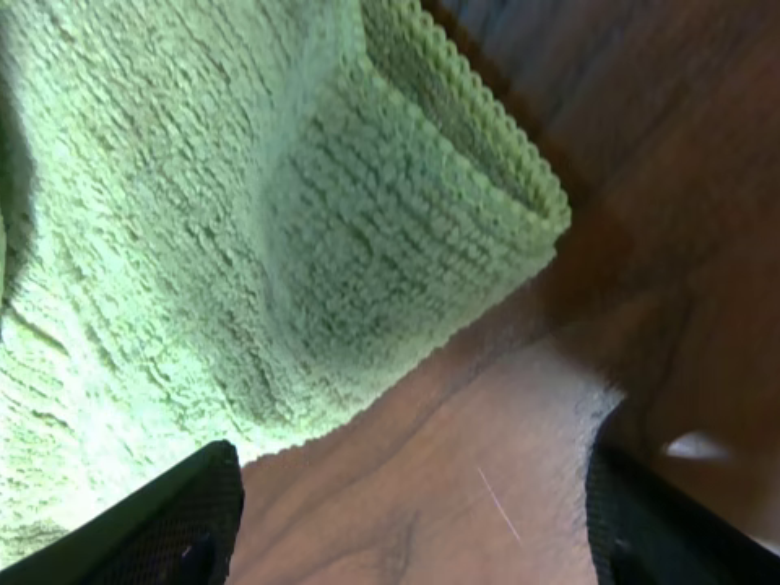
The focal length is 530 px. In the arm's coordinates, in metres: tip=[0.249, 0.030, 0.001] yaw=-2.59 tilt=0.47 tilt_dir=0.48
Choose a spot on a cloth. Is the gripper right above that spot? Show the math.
Cloth: at (283, 203)
Where the gripper would land: (444, 436)
Error right in the picture ~ -0.026 m
Error up in the picture ~ 0.048 m
Picture right, in the arm's axes = (cos(yaw), sin(yaw)) = (cos(-2.59), sin(-2.59)) = (-0.852, -0.524)
Picture up, in the arm's axes = (-sin(yaw), cos(yaw)) = (0.524, -0.852)
Move = error right * picture right + error up * picture up = -0.026 * (-0.852, -0.524) + 0.048 * (0.524, -0.852) = (0.047, -0.027) m
New position = tip + move = (0.249, 0.030) + (0.047, -0.027) = (0.296, 0.003) m
Distance to move = sqrt(0.047**2 + (-0.027)**2) = 0.054 m
Lined up (within 0.02 m)? 0.054 >= 0.02, so no
